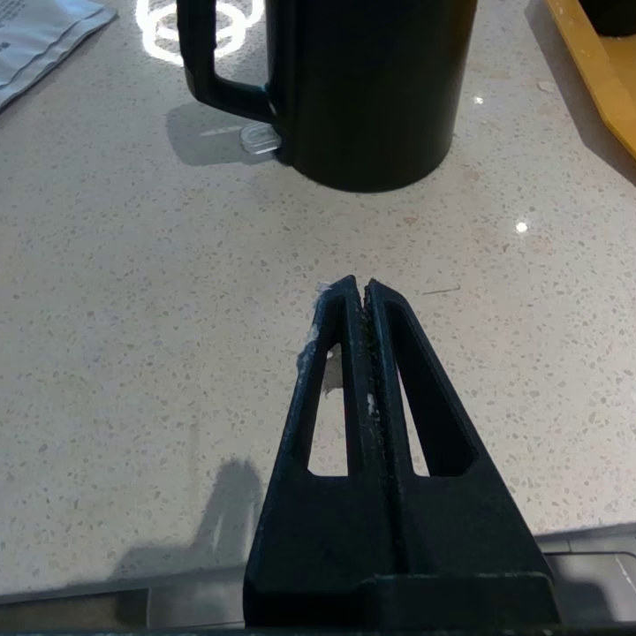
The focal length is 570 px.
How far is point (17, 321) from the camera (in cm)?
35.7
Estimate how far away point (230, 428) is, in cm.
31.9
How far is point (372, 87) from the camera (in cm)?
33.4
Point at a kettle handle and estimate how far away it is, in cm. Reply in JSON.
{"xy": [230, 95], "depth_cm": 36.0}
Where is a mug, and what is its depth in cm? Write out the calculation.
Location: (356, 98)
Edges: (193, 95), (458, 95)
Apparent size = 458 - 193 = 265 px
Real size ~ 16.8 cm
Distance = focal length * real size / apparent size = 570 * 16.8 / 265 = 36.1 cm
